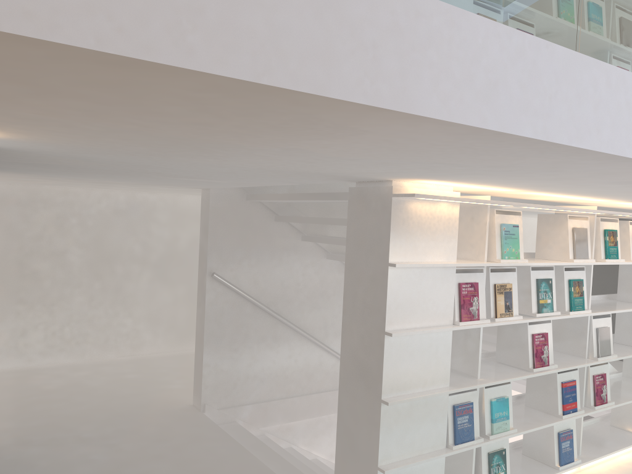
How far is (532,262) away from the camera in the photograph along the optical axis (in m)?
3.18

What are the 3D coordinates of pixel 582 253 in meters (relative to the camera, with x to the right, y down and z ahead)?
(1.70, 0.11, 3.49)

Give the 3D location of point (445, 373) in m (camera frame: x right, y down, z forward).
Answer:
(0.68, 0.72, 2.87)

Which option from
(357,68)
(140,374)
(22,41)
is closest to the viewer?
(22,41)

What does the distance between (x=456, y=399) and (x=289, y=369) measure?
2246 millimetres

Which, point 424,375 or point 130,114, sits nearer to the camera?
point 130,114

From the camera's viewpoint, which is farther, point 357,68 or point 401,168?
point 401,168

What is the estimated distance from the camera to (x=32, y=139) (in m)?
1.70

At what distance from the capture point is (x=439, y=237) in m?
2.79

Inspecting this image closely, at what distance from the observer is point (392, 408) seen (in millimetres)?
2669

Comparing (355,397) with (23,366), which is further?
(23,366)

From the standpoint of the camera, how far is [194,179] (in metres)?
3.30

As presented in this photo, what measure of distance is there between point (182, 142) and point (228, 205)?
2.94 meters

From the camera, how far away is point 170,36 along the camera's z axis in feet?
2.48

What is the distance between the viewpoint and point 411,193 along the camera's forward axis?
2664 mm

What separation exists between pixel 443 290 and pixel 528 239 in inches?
308

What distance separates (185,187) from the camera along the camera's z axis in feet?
14.4

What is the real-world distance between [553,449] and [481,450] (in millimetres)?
709

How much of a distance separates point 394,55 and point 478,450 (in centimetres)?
274

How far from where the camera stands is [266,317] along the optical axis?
4.78m

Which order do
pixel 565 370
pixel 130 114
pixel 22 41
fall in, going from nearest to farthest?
1. pixel 22 41
2. pixel 130 114
3. pixel 565 370

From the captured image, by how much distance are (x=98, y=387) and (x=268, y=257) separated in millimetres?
1977

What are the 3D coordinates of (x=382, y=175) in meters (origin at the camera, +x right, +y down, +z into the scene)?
(0.29, -0.27, 2.39)
